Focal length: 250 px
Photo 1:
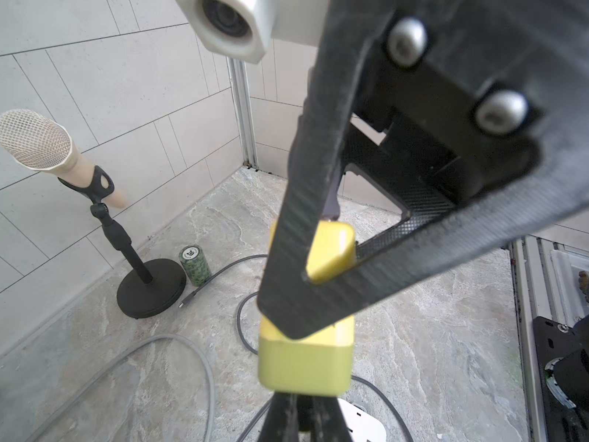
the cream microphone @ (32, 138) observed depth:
9.2 in
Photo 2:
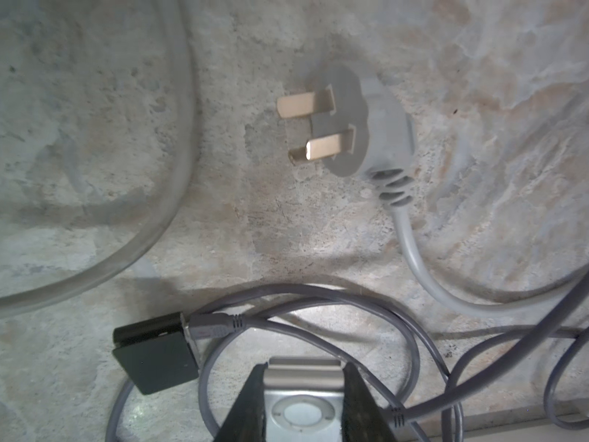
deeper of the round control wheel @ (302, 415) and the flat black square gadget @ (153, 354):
the flat black square gadget
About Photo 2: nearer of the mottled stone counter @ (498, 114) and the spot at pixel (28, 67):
the spot at pixel (28, 67)
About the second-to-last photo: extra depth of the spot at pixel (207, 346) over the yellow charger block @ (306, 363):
12.3 in
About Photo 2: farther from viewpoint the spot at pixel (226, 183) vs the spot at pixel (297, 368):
the spot at pixel (226, 183)
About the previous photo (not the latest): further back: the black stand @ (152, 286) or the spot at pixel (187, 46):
the spot at pixel (187, 46)
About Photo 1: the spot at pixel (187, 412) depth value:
12.7 in
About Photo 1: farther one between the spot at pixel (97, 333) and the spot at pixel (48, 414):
the spot at pixel (97, 333)
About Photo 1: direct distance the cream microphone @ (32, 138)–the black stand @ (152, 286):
10.9 in
